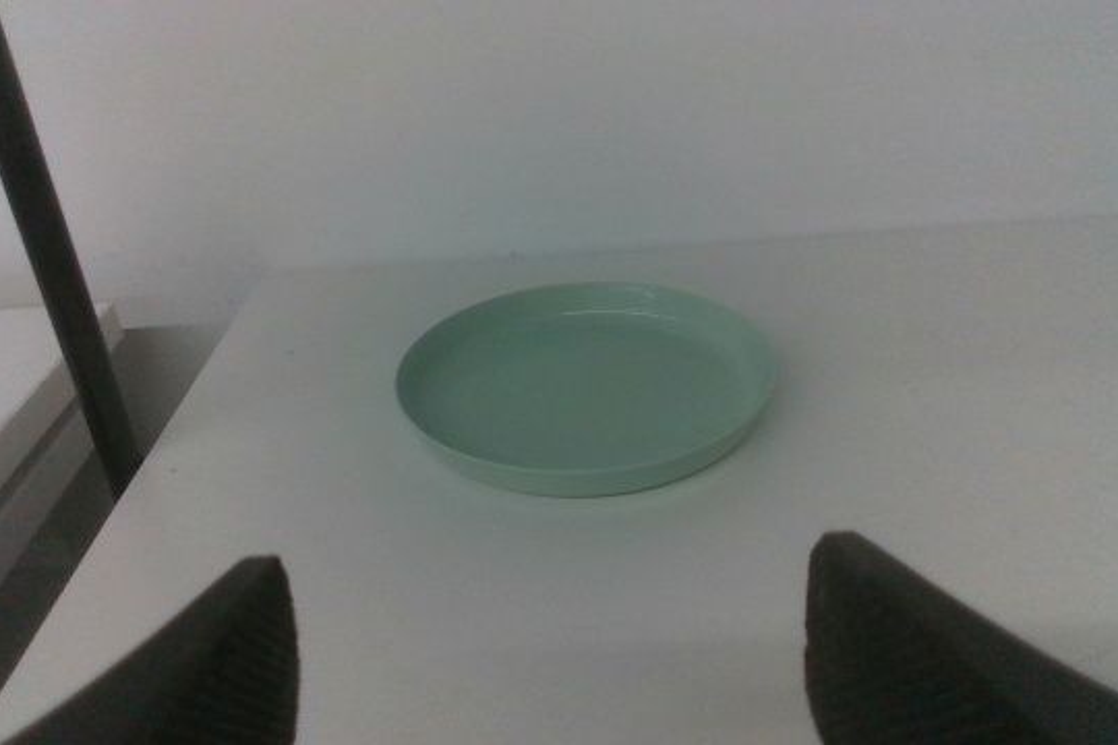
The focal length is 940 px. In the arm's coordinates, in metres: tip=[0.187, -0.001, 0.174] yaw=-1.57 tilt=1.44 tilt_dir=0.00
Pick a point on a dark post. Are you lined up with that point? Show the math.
Dark post: pixel (40, 249)
Spot straight below the gripper: below the picture
Offset right in the picture ~ -0.210 m
Offset up in the picture ~ 0.288 m
Picture right, in the arm's axes = (cos(yaw), sin(yaw)) = (cos(-1.57), sin(-1.57)) = (0.001, -1.000)
Picture up, in the arm's axes = (-sin(yaw), cos(yaw)) = (1.000, 0.001)
Move = offset right * picture right + offset up * picture up = -0.210 * (0.001, -1.000) + 0.288 * (1.000, 0.001) = (0.288, 0.210) m
Goal = tip + move = (0.187, -0.001) + (0.288, 0.210) = (0.475, 0.209) m
Distance to move = sqrt(0.288**2 + 0.210**2) = 0.356 m
Lined up (within 0.02 m)? 0.356 >= 0.02, so no
